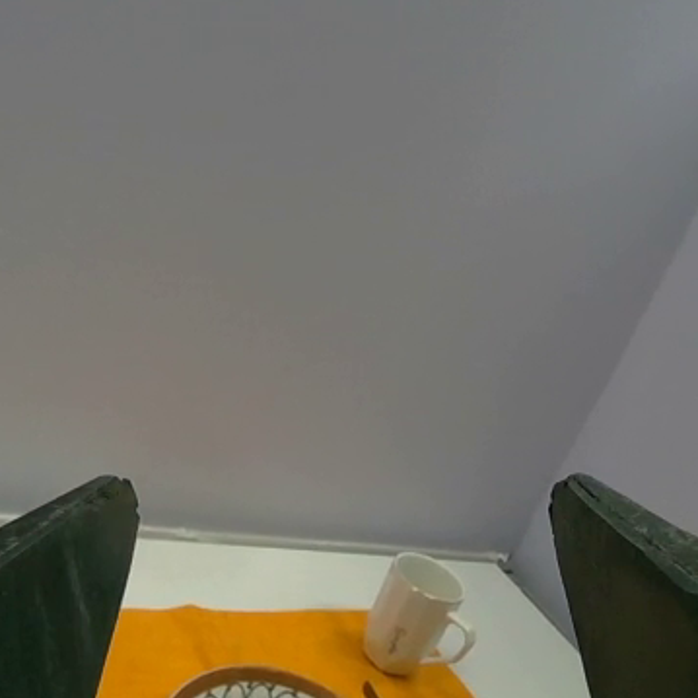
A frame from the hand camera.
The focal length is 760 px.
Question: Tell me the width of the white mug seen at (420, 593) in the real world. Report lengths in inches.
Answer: 4.2 in wide.

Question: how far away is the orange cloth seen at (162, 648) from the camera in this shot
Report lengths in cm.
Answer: 70.0 cm from the camera.

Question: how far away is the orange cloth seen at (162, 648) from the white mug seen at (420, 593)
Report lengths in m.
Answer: 0.253 m

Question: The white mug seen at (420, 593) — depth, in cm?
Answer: Somewhere near 76.3 cm.

